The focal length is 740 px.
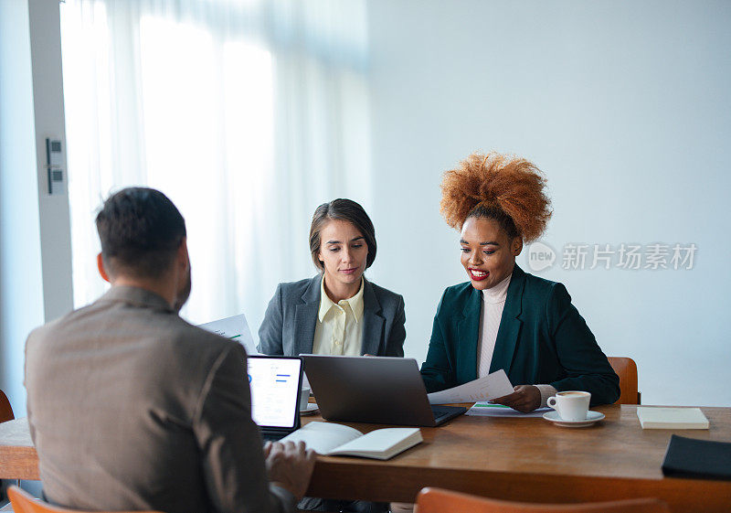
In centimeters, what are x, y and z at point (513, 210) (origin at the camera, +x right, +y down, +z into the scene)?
(50, -15, 252)

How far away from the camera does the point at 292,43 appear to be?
5.14 meters

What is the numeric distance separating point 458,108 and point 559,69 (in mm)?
725

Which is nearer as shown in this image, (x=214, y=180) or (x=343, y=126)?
(x=214, y=180)

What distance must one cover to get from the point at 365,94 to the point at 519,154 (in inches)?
48.4

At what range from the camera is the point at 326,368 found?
2.03m

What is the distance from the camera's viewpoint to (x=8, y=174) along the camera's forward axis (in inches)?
138

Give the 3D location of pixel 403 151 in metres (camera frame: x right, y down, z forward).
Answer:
(0.27, -0.76, 5.38)

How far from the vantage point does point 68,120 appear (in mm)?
3664

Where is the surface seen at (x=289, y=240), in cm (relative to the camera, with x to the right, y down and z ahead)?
(-52, -11, 509)

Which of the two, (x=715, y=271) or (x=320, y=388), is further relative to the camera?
(x=715, y=271)

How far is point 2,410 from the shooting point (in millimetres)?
2590

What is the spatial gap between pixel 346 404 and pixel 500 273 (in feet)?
2.56

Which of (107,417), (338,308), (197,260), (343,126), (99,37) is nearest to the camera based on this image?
(107,417)

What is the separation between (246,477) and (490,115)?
13.9 feet

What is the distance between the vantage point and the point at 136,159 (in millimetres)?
3877

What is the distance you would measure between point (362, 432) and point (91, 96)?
2.51m

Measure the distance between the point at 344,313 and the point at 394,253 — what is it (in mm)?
2576

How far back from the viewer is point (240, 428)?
1.31m

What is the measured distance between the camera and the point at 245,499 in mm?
1300

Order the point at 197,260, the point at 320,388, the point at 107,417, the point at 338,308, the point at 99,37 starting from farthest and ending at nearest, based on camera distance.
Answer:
1. the point at 197,260
2. the point at 99,37
3. the point at 338,308
4. the point at 320,388
5. the point at 107,417

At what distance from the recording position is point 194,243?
431cm

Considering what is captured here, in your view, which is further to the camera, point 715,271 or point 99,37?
point 715,271
